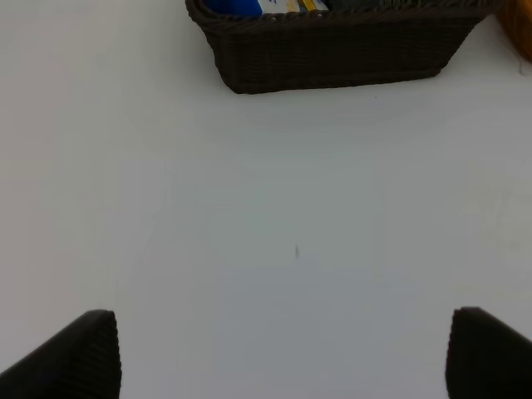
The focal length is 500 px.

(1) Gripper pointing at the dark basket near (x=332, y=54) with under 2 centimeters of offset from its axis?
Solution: No
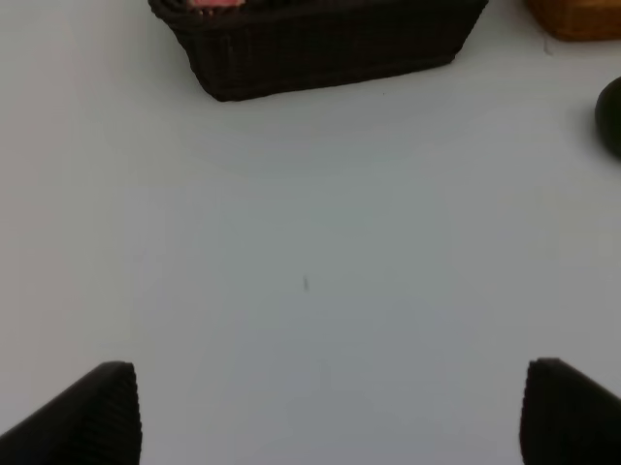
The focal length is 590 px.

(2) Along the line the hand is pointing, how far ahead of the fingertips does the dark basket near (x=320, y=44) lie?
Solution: 39.4 centimeters
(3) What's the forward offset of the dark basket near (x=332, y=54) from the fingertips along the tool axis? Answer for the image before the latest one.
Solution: 39.7 centimeters
